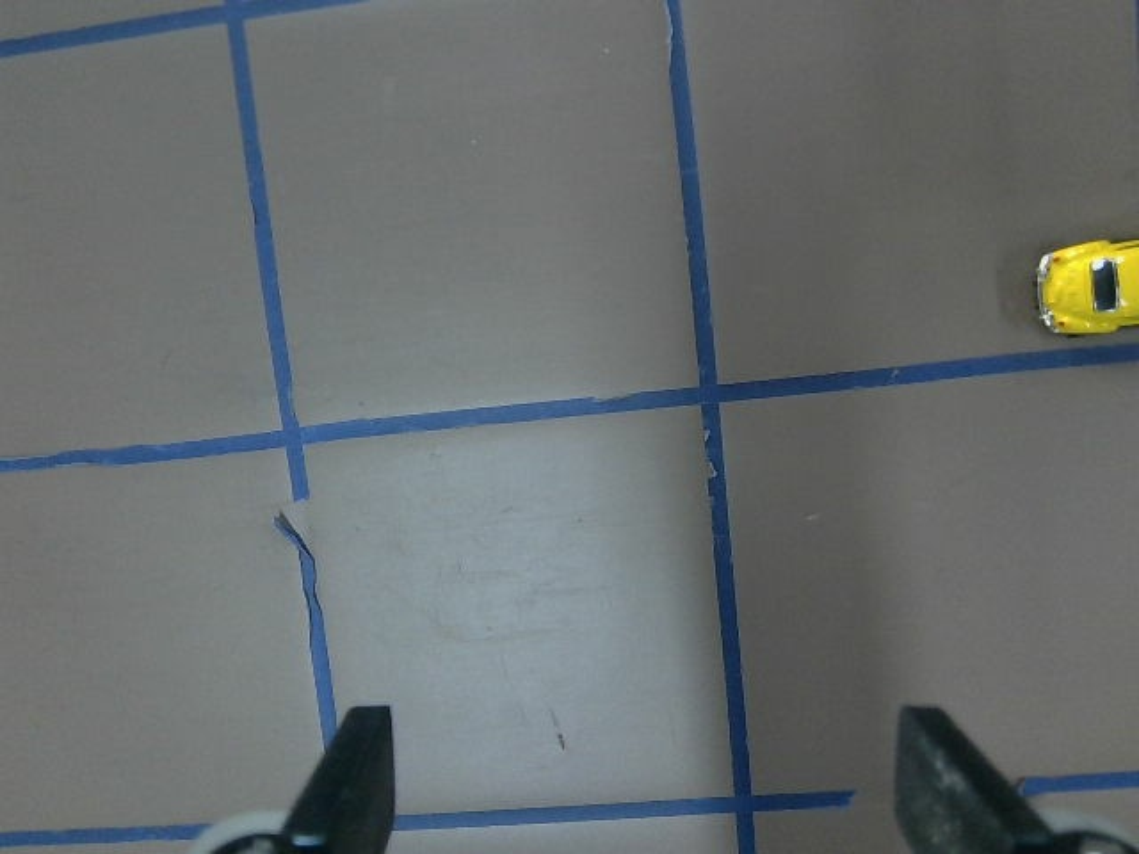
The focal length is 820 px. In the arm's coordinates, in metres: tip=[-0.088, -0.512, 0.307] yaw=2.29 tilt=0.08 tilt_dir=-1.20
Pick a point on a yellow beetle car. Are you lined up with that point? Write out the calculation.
Yellow beetle car: at (1086, 280)
Going straight down, the gripper lands at: (636, 486)
Gap right in the picture ≈ 0.233 m
Gap up in the picture ≈ 0.113 m
Picture right, in the arm's axes = (cos(yaw), sin(yaw)) = (cos(2.29), sin(2.29)) = (-0.659, 0.752)
Picture up, in the arm's axes = (-sin(yaw), cos(yaw)) = (-0.752, -0.659)
Move = gap right × picture right + gap up × picture up = 0.233 × (-0.659, 0.752) + 0.113 × (-0.752, -0.659) = (-0.239, 0.101) m
Goal = tip + move = (-0.088, -0.512) + (-0.239, 0.101) = (-0.327, -0.411) m
Length of the move = √((-0.239)² + 0.101²) = 0.259 m
Lined up (within 0.02 m)? 0.259 ≥ 0.02, so no
